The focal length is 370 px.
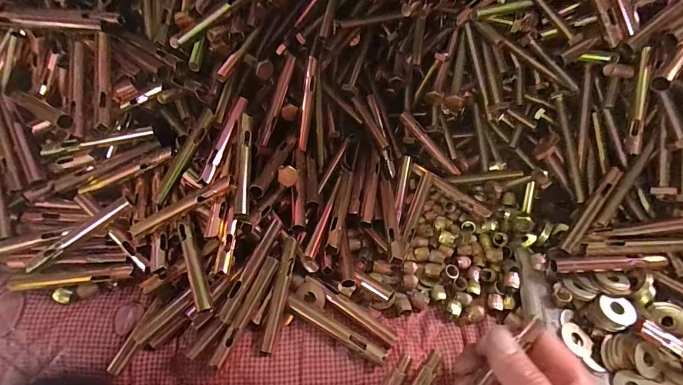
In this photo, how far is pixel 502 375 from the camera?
212mm

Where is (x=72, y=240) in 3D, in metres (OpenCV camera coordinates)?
(-0.202, 0.036, 0.281)

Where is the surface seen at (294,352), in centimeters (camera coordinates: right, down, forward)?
(-3.5, 11.8, 27.5)

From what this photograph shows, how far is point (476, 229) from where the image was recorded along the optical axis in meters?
0.346

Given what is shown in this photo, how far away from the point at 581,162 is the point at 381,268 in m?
0.199

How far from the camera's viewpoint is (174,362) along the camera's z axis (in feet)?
0.903

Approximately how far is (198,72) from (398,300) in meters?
0.246

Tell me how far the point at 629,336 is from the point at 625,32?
8.92 inches

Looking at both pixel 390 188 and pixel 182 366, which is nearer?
pixel 182 366

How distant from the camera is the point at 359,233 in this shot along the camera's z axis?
0.338m

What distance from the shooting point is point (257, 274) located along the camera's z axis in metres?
0.284

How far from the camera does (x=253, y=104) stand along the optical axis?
0.360 m

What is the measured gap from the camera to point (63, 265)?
0.286 meters

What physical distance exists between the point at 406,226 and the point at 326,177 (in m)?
0.087

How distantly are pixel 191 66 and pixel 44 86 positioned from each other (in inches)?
5.08

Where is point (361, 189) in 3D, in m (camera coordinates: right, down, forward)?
(0.019, -0.002, 0.342)

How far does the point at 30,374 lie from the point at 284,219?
0.216 m

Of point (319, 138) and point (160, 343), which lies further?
point (319, 138)

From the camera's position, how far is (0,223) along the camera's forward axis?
0.286 m

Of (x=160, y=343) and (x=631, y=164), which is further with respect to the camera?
(x=631, y=164)

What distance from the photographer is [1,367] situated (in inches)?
10.79
